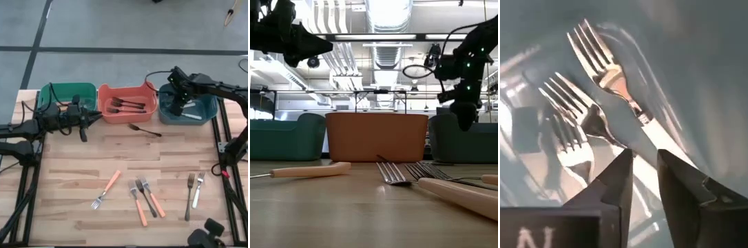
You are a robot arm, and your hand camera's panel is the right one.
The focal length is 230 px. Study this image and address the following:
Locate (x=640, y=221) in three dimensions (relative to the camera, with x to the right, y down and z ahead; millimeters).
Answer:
(14, 83, 191)

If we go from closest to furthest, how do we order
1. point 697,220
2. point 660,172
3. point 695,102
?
point 697,220
point 660,172
point 695,102

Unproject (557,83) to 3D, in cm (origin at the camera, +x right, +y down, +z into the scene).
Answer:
(-4.8, -3.0, 16.5)

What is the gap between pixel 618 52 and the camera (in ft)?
0.56

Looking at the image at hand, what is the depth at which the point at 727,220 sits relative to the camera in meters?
0.05

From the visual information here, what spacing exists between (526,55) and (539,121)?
0.154 ft

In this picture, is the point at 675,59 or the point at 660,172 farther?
the point at 675,59

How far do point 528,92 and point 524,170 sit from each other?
0.06 metres

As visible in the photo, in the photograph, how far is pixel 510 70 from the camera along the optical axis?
15.7 centimetres

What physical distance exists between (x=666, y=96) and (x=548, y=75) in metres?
0.09

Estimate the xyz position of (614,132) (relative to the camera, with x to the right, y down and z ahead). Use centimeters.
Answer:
(-0.7, 0.7, 17.7)

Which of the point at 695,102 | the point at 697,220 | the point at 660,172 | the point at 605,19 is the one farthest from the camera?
the point at 695,102

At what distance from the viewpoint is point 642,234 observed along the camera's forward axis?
19.3 centimetres

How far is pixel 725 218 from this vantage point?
51 millimetres

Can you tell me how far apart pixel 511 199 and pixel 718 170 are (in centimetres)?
16.7

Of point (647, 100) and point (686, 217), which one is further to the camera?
point (647, 100)

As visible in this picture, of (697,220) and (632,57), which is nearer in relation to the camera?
(697,220)

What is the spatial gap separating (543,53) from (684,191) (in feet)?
0.45

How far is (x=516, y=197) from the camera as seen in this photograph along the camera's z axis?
16.8 cm

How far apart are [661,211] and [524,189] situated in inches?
4.44

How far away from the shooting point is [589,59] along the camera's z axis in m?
0.17

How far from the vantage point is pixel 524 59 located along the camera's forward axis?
157 millimetres

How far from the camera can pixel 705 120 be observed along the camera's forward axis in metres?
0.19
